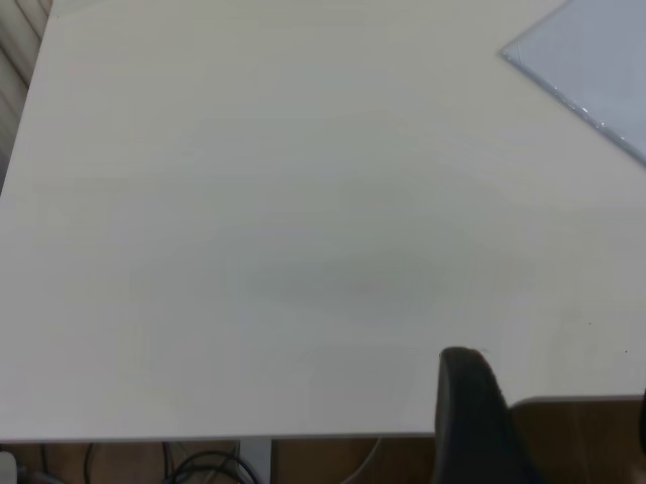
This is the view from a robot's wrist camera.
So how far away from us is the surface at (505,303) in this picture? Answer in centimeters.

Estimated at 49.4 cm.

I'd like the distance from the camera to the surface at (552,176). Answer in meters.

Around 0.540 m.

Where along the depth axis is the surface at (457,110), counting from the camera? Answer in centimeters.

It's roughly 57.6 cm from the lens.

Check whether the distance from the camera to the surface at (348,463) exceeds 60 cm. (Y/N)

Y

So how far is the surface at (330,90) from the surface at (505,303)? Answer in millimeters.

I get 260 mm.

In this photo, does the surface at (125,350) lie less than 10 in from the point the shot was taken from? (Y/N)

N

